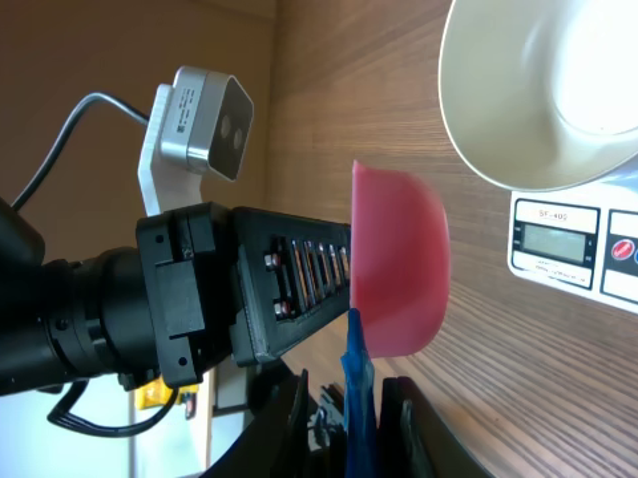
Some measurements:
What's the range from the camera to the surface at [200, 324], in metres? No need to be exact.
Depth: 0.17 metres.
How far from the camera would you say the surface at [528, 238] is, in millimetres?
314 millimetres from the camera.
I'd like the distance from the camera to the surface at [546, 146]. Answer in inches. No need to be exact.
Its depth is about 11 inches.
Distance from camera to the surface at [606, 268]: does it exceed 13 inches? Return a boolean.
false
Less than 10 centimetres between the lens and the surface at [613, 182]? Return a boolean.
false
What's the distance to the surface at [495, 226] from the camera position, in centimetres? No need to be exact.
Estimated at 37 centimetres.
